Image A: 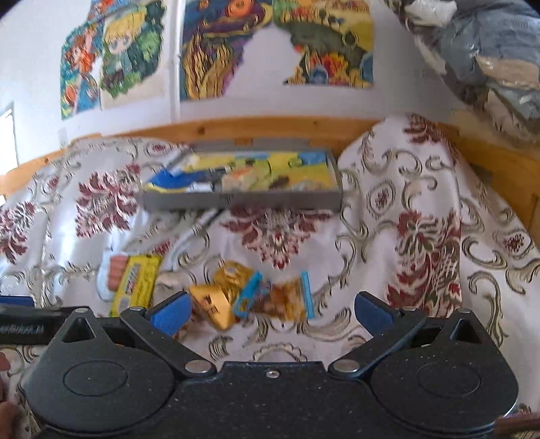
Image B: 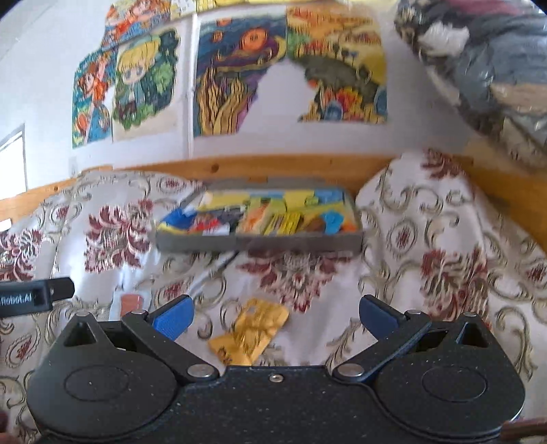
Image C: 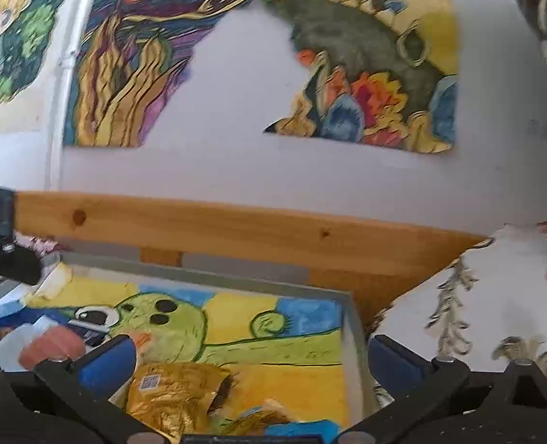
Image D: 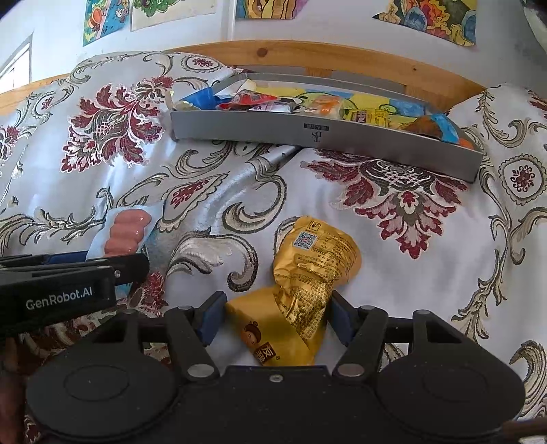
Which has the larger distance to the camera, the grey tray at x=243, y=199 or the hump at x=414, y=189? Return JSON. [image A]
{"estimate": "grey tray"}
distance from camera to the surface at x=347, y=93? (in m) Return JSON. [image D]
{"estimate_m": 0.404}
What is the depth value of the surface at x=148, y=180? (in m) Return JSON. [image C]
{"estimate_m": 0.452}
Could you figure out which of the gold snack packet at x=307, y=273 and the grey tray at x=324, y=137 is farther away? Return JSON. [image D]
{"estimate": "grey tray"}
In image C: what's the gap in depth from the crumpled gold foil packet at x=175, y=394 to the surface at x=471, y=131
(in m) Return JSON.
{"estimate_m": 0.215}
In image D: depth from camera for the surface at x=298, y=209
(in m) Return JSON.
{"estimate_m": 0.192}
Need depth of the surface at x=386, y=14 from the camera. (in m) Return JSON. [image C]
{"estimate_m": 0.405}
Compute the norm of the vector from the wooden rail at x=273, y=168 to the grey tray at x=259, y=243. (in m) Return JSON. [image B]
{"estimate_m": 0.274}
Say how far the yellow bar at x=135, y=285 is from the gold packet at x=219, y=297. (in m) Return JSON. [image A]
{"estimate_m": 0.132}
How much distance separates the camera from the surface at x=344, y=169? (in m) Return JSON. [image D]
{"estimate_m": 0.221}
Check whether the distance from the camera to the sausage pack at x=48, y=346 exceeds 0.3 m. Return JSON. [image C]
{"estimate": false}
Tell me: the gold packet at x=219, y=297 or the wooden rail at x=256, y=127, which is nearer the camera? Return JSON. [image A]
{"estimate": "gold packet"}
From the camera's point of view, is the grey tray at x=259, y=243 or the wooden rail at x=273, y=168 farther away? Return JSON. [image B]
{"estimate": "wooden rail"}
